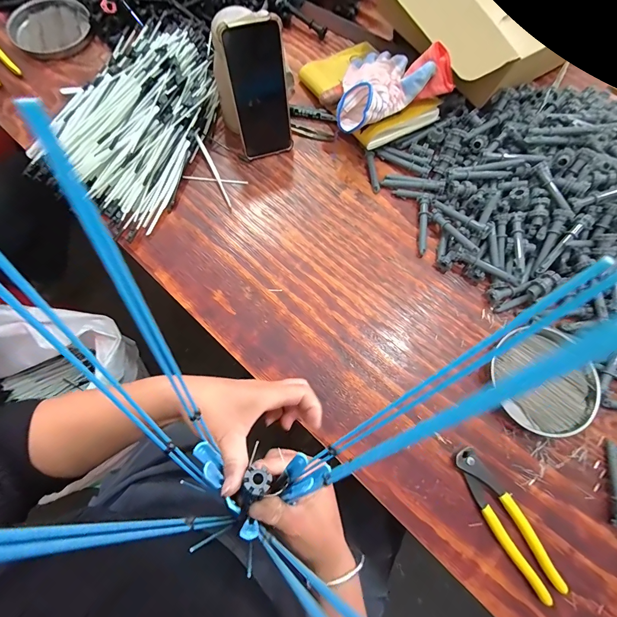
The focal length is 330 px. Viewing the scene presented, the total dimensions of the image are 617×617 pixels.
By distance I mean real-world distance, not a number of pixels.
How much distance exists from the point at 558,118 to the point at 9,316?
1096 mm

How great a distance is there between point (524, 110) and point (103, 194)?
0.66 m

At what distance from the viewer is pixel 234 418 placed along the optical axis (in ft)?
0.95

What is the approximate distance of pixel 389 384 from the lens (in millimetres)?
428

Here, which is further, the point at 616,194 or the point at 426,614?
the point at 426,614

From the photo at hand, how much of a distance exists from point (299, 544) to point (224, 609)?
0.224 feet

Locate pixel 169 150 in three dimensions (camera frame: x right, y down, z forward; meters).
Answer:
(-0.201, -0.229, 0.481)

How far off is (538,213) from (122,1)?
76.9 cm

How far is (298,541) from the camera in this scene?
0.28 m

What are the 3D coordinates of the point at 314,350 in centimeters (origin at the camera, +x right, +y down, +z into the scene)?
(0.8, 5.5, 43.5)

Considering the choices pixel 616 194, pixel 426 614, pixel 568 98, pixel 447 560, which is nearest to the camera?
pixel 447 560

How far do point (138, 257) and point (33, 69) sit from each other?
404 mm

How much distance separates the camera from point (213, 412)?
29.1 centimetres

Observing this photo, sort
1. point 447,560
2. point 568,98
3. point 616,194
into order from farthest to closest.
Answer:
point 568,98 > point 616,194 > point 447,560

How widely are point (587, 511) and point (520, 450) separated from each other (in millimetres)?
94

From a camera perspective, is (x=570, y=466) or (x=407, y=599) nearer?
(x=570, y=466)

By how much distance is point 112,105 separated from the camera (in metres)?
0.47

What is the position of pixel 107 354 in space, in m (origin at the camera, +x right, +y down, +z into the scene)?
(-0.410, 0.095, 0.677)

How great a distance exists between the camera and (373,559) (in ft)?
1.62

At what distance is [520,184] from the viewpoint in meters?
0.48

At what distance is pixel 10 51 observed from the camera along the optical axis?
1.850 feet

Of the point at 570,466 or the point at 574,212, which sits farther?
the point at 574,212

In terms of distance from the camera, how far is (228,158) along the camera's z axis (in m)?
0.52
